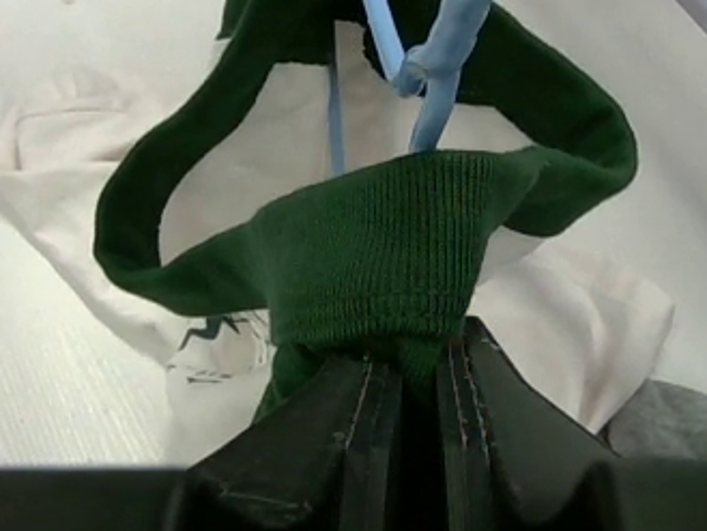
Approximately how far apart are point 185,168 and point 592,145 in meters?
0.106

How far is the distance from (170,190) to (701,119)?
0.460 meters

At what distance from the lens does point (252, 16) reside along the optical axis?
0.640 feet

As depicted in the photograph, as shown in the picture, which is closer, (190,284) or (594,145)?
(594,145)

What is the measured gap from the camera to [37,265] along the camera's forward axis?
47.6cm

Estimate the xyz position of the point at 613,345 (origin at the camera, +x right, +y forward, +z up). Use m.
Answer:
(0.150, 0.480, -0.046)

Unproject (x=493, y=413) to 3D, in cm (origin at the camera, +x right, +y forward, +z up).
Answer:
(1.6, 9.4, -1.6)

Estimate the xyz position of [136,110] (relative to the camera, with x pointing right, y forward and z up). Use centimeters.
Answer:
(-13.3, 52.9, 9.6)

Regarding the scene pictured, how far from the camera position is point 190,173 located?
0.747 feet

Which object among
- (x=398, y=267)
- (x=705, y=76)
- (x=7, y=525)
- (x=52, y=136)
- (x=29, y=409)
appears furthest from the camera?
(x=705, y=76)

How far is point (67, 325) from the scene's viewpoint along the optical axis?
46.1 centimetres

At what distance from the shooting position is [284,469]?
80 millimetres

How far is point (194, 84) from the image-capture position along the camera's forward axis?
0.544m

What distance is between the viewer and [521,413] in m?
0.094

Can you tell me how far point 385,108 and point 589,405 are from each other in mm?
315

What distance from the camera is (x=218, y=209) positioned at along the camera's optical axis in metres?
0.227

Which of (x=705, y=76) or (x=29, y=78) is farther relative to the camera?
(x=705, y=76)

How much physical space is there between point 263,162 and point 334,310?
10.5 centimetres

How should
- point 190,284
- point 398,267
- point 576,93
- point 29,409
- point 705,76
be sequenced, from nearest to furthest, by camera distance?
point 398,267 < point 576,93 < point 190,284 < point 29,409 < point 705,76

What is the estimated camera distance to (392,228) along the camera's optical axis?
4.70 inches

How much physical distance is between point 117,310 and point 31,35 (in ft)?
0.679

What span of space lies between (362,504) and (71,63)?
0.516 m

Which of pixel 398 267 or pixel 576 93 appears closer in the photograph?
pixel 398 267
